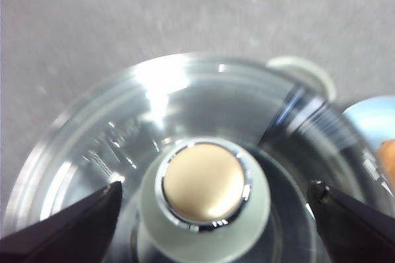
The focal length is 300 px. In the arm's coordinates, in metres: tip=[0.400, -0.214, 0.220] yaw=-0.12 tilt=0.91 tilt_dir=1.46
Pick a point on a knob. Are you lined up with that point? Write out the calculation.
Knob: at (205, 201)
Where the gripper would land if lowered vertically: (216, 194)
Gap right in the image ≈ -0.006 m
Gap up in the image ≈ -0.003 m
Image right, in the arm's axes = (cos(yaw), sin(yaw)) = (cos(-0.12), sin(-0.12)) = (0.993, -0.120)
Image up, in the arm's axes = (-sin(yaw), cos(yaw)) = (0.120, 0.993)
Move = gap right × image right + gap up × image up = -0.006 × (0.993, -0.120) + (-0.003) × (0.120, 0.993) = (-0.006, -0.002) m
New position = tip + move = (0.400, -0.214) + (-0.006, -0.002) = (0.394, -0.216) m
Length of the move = √((-0.006)² + (-0.002)²) = 0.006 m
Lined up (within 0.02 m)? 0.006 < 0.02, so yes
